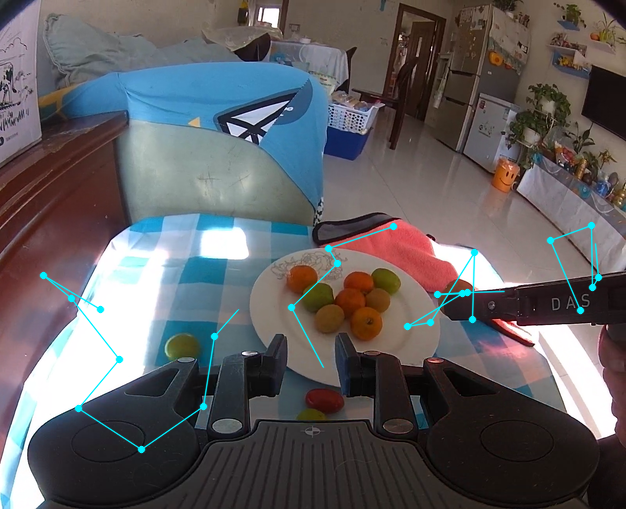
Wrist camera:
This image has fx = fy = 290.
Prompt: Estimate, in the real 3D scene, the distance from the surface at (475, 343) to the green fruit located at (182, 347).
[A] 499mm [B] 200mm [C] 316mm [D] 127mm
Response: [C] 316mm

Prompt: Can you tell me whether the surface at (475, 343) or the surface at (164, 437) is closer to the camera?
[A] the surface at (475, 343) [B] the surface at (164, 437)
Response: [B] the surface at (164, 437)

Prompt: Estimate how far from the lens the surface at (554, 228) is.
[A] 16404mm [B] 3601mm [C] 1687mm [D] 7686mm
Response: [C] 1687mm

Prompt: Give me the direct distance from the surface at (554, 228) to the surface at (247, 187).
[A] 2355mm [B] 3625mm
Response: [A] 2355mm

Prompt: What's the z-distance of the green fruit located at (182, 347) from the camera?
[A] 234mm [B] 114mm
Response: [A] 234mm

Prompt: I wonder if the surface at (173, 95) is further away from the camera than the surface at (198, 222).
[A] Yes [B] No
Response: [B] No

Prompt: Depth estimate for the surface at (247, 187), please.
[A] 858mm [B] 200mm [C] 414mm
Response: [C] 414mm

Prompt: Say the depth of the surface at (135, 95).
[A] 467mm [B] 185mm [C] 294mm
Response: [C] 294mm

